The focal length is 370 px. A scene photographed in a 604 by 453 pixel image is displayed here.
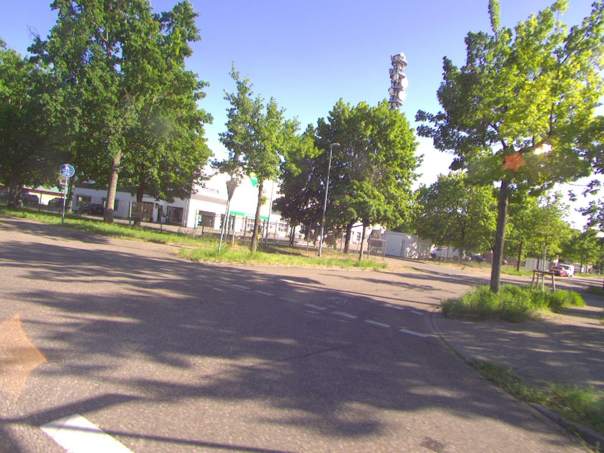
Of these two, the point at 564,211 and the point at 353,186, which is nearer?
the point at 564,211

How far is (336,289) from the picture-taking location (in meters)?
11.0

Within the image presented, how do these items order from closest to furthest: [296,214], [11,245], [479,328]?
[479,328]
[11,245]
[296,214]

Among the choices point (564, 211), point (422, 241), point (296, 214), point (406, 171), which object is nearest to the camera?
point (564, 211)

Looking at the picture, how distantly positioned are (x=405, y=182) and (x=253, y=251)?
13.7m

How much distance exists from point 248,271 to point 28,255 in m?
6.12

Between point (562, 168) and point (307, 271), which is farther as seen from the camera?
point (307, 271)

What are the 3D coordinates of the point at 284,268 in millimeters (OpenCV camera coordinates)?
(-709, 1728, 15931)

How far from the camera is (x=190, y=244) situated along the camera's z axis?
1833cm

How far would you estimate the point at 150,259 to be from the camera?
13.1 m

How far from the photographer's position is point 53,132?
71.6 ft

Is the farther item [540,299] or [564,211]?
[564,211]

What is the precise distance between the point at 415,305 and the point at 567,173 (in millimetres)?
4793

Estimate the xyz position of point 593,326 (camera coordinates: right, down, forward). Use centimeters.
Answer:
(685, 227, 831)

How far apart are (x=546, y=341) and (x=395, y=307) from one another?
3.40 m

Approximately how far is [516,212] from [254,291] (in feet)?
137

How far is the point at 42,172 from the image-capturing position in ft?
103

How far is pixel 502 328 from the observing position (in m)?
7.64

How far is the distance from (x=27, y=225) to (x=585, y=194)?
70.3 feet

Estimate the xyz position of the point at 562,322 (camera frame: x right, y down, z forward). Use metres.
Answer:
(6.20, 2.22, 8.47)

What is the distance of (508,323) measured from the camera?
8114 mm

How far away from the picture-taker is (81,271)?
8.81 metres

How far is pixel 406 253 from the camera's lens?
3989 cm
